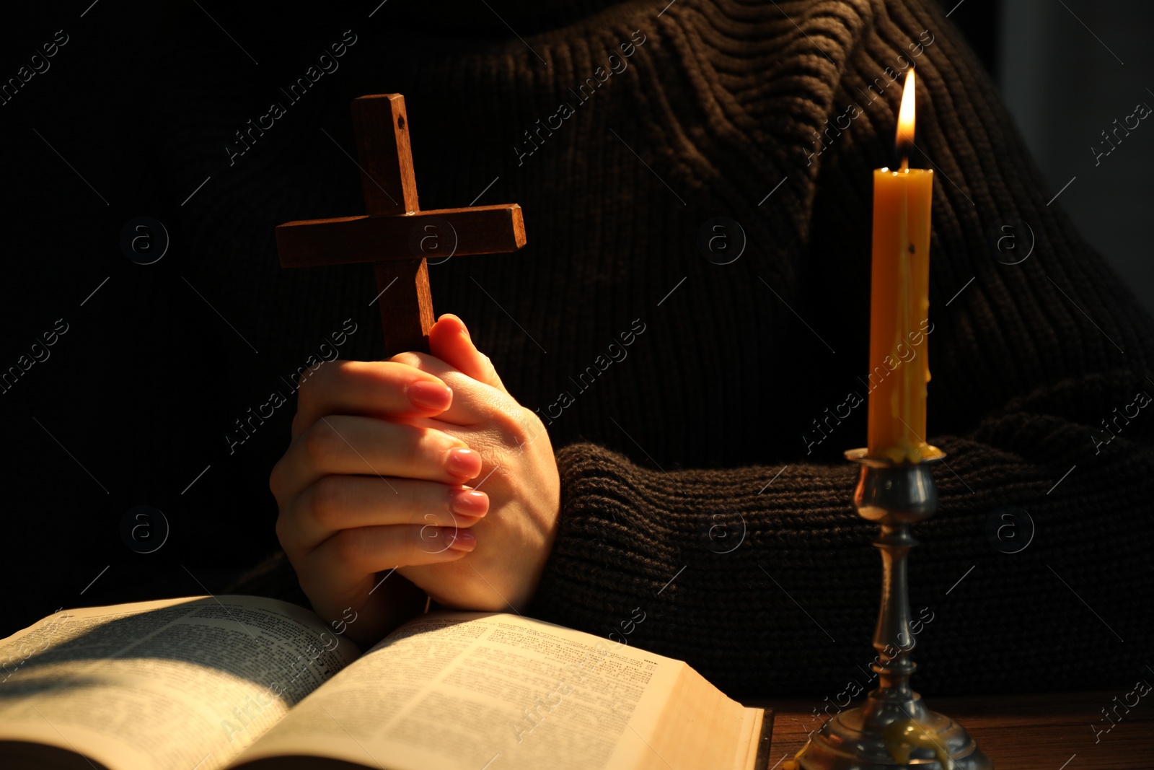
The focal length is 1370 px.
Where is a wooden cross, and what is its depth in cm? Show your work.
Pixel: (398, 227)
Endpoints: (355, 100), (426, 350)
Span in pixels = √((426 − 355)² + (350 − 100)²) = 260 px
True span ≈ 10.1 cm
Depth = focal length × true span ÷ span in pixels = 1370 × 10.1 ÷ 260 = 53.2 cm
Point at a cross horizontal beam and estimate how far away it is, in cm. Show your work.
Pixel: (398, 236)
Endpoints: (278, 245), (523, 226)
Span in pixels = √((523 − 278)² + (245 − 226)²) = 246 px
True span ≈ 9.6 cm
Depth = focal length × true span ÷ span in pixels = 1370 × 9.6 ÷ 246 = 53.5 cm
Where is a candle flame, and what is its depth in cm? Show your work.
Pixel: (906, 115)
Endpoints: (904, 154), (911, 69)
Span in pixels = √((911 − 904)² + (154 − 69)²) = 85 px
True span ≈ 2.6 cm
Depth = focal length × true span ÷ span in pixels = 1370 × 2.6 ÷ 85 = 41.9 cm
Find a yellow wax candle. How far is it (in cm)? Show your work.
Pixel: (899, 302)
Endpoints: (896, 461), (909, 73)
Span in pixels = √((909 − 896)² + (461 − 73)²) = 388 px
True span ≈ 11.5 cm
Depth = focal length × true span ÷ span in pixels = 1370 × 11.5 ÷ 388 = 40.6 cm
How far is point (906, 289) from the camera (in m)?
0.41
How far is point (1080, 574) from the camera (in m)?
0.57
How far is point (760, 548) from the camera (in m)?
0.58
